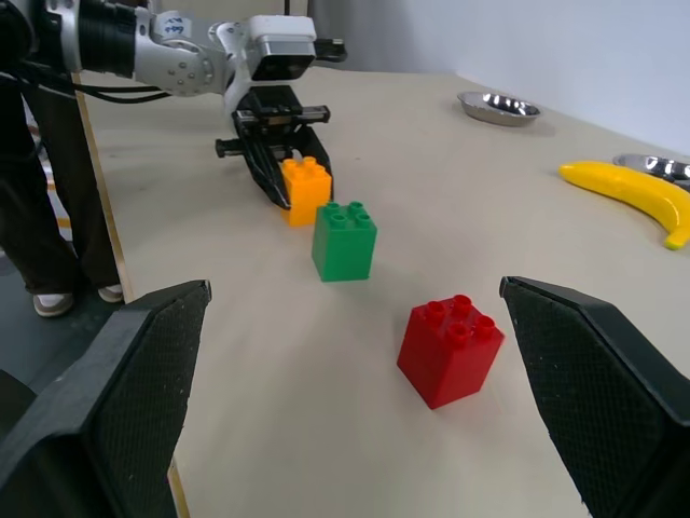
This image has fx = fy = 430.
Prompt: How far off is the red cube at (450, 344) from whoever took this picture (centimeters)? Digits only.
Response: 18.4

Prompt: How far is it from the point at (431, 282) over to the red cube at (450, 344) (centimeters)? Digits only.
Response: 10.7

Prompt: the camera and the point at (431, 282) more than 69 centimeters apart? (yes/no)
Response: no

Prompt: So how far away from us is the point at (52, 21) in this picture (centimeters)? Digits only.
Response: 31.0

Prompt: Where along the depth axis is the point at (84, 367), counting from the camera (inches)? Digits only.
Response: 2.4

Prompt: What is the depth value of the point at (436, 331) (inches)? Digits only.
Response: 7.5

